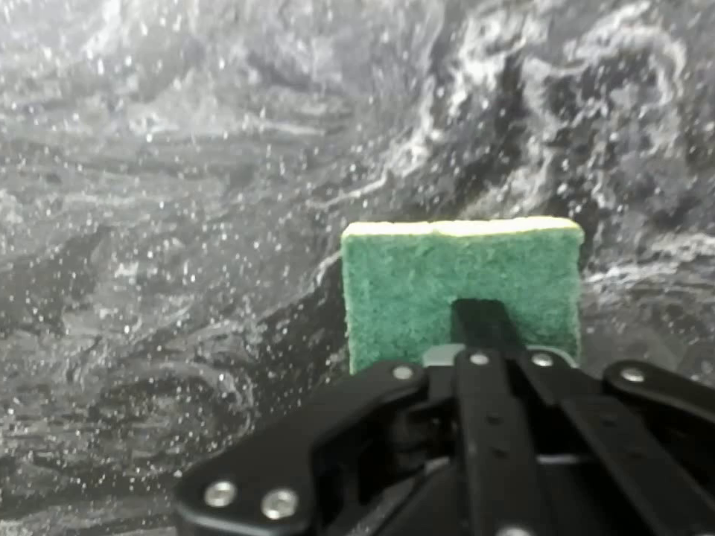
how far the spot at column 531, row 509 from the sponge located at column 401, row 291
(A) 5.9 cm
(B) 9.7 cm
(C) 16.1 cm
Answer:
(B)
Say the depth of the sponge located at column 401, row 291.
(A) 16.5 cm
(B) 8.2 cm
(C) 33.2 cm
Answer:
(A)
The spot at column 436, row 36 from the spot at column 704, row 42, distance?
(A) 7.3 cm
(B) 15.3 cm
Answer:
(A)
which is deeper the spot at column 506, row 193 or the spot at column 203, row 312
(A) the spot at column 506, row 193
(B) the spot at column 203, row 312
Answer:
(B)
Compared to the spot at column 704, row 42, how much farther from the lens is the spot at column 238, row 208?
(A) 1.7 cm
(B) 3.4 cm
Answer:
(B)
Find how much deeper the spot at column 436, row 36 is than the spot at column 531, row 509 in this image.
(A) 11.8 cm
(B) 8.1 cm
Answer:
(B)
